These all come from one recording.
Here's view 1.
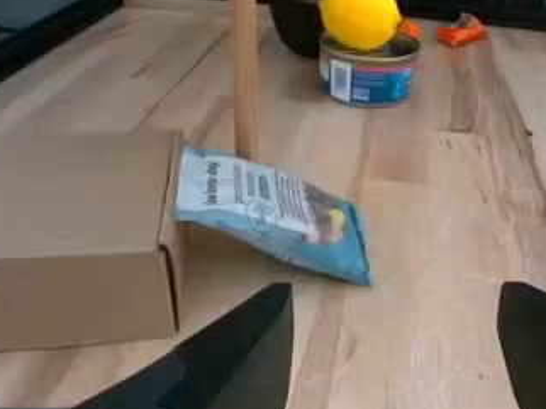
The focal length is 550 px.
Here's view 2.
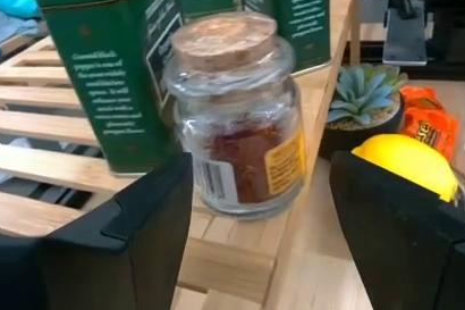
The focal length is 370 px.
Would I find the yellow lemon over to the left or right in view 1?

right

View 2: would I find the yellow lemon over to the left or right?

right

